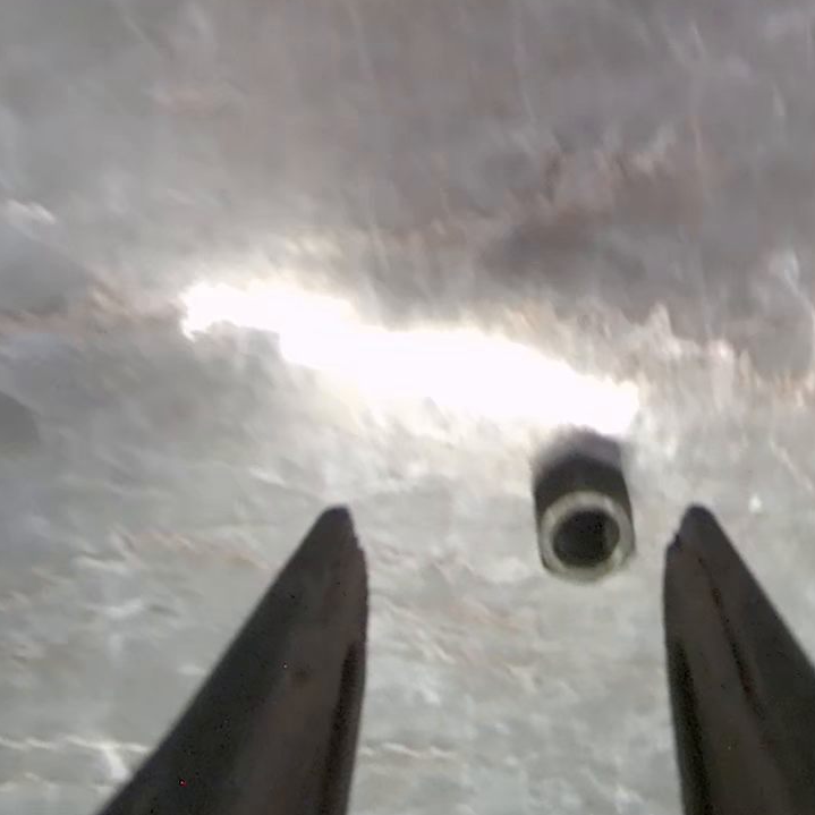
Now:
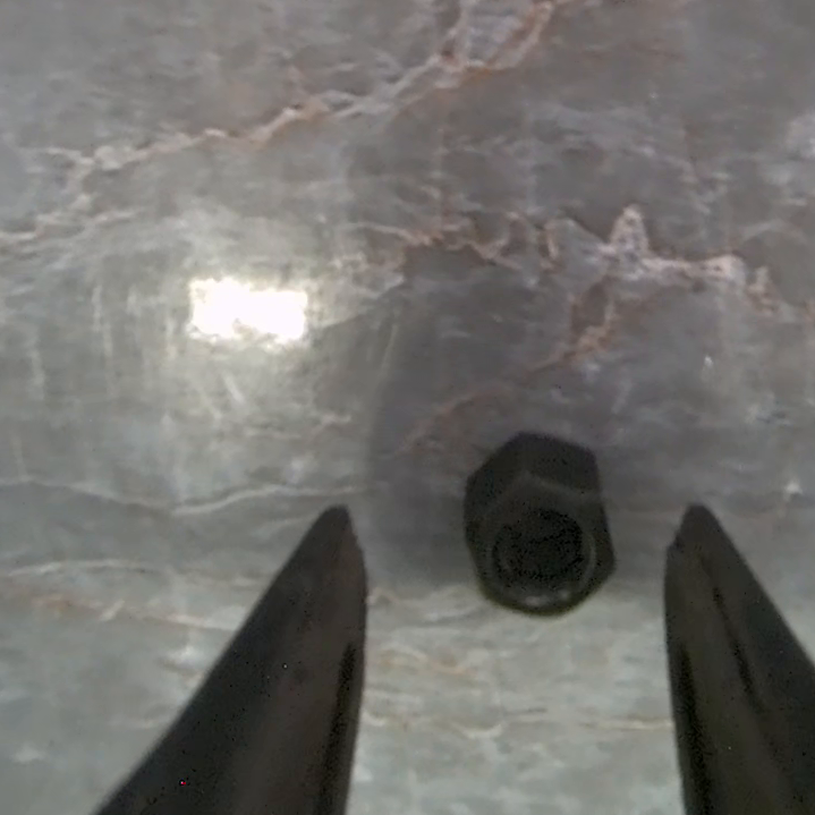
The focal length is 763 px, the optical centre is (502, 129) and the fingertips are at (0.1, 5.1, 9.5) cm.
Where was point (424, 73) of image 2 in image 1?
[531, 206]
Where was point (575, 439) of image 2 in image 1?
[610, 461]
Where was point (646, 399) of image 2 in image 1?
[660, 436]
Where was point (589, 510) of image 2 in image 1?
[619, 512]
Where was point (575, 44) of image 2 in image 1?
[633, 196]
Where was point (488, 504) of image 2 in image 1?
[547, 503]
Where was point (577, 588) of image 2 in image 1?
[605, 567]
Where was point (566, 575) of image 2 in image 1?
[599, 557]
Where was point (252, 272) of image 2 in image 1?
[401, 331]
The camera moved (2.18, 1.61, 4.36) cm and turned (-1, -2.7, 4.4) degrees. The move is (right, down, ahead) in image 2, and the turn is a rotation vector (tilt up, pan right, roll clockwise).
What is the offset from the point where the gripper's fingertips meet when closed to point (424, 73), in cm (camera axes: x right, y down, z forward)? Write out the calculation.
In image 1: (531, 206)
Lens distortion: small
With the camera's turn undone = (531, 206) rotated by (1, 2.7, -4.4) degrees = (572, 189)
Parallax in x = 572 - 424 = 148 px
Pixels from centre = 572 - 502 = 70 px
Depth = (focal length × move right - pixels from centre × move ahead) / parallax = (763 × 2.18 - 70 × 4.36) / 148 = (1663.34 - 305.2) / 148 = 1358.14 / 148 = 9.2 cm
Right of the camera = (x - centre x) × depth / focal length = (424 - 502) × 9.2 / 763 = -0.9 cm
Down from the camera = (y - centre y) × depth / focal length = (73 - 129) × 9.2 / 763 = -0.7 cm
Offset = (right, down, depth) - fingertips = (-0.9, -0.7, 9.2) - (0.1, 5.1, 9.5) = (-1.0, -5.8, -0.3) cm
Would the fingertips close on that exact spot? no
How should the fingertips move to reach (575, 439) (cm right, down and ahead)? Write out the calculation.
In image 1: (610, 461)
Lens distortion: small
With the camera's turn undone = (610, 461) rotated by (1, 2.7, -4.4) degrees = (671, 437)
Parallax in x = 671 - 575 = 96 px
Pixels from centre = 671 - 502 = 169 px
Depth = (focal length × move right - pixels from centre × move ahead) / parallax = (763 × 2.18 - 169 × 4.36) / 96 = (1663.34 - 736.84) / 96 = 926.5 / 96 = 9.7 cm
Right of the camera ≈ 0.9 cm
Down from the camera ≈ 3.6 cm
Offset = (right, down, depth) - fingertips = (0.9, 3.6, 9.7) - (0.1, 5.1, 9.5) = (0.8, -1.5, 0.2) cm
Would the fingertips close on that exact spot? maybe
